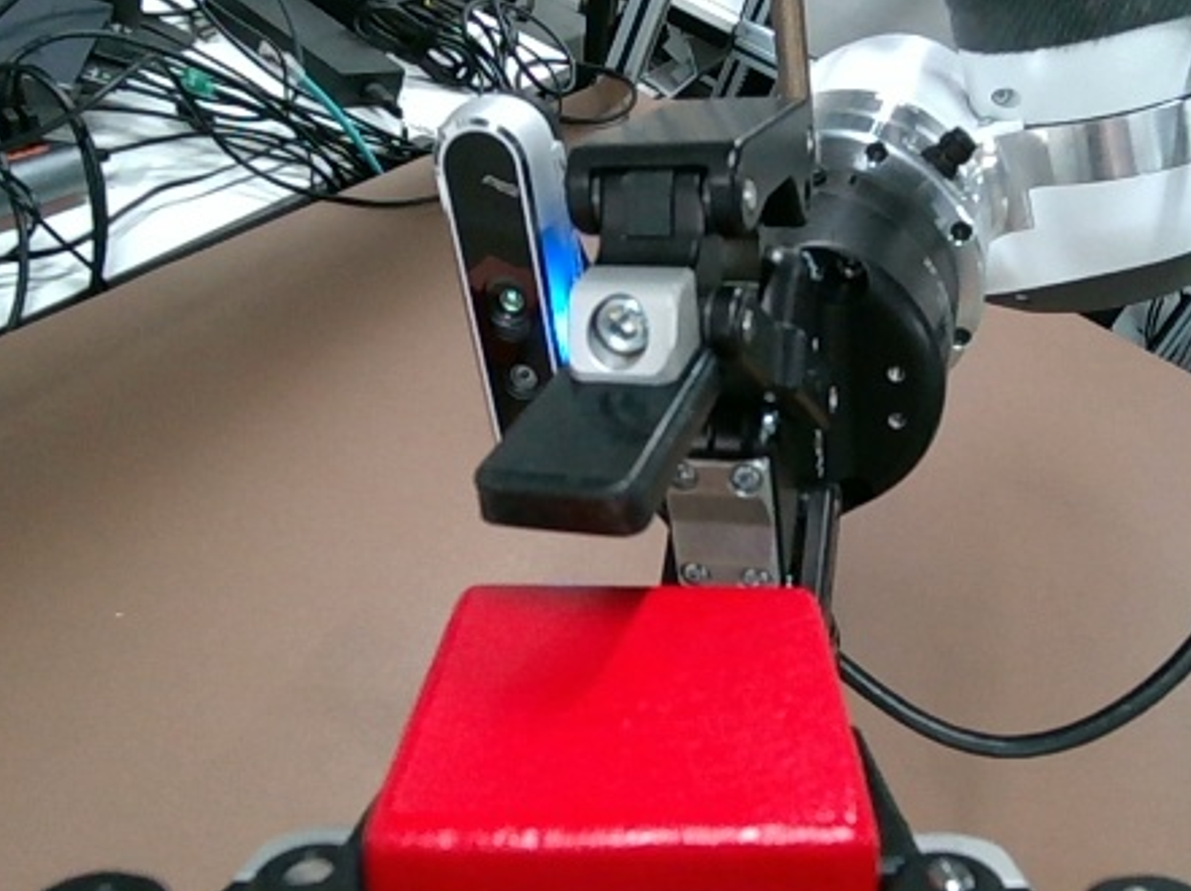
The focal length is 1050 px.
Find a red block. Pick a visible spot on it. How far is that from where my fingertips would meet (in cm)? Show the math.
Where the fingertips would meet: at (642, 776), depth: about 16.4 cm
Red block: at (625, 814), depth: about 10.0 cm
Ahead = object depth - fingertip depth = 10.0 - 16.4 = -6.4 cm
Right of the fingertips: about 0.2 cm
Down from the fingertips: about -2.1 cm
Total distance = sqrt(ahead^2 + right^2 + down^2) = sqrt((-6.4)^2 + 0.2^2 + (-2.1)^2) = 6.7 cm
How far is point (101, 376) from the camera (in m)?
0.58
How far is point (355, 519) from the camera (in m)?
0.57
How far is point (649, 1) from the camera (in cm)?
131.3
